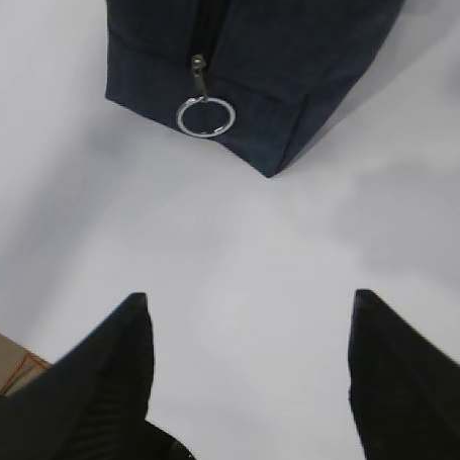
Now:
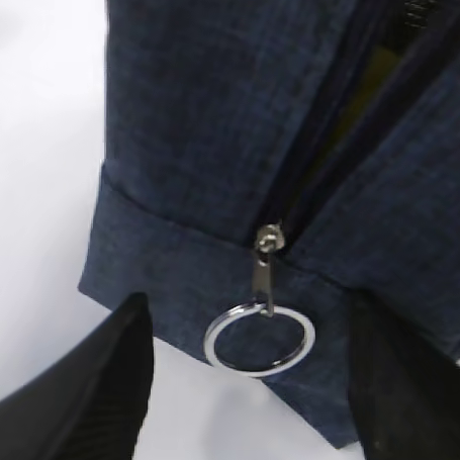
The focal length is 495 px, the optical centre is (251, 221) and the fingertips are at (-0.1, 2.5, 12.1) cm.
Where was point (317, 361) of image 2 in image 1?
[240, 126]
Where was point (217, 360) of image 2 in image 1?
[185, 129]
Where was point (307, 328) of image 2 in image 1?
[229, 108]
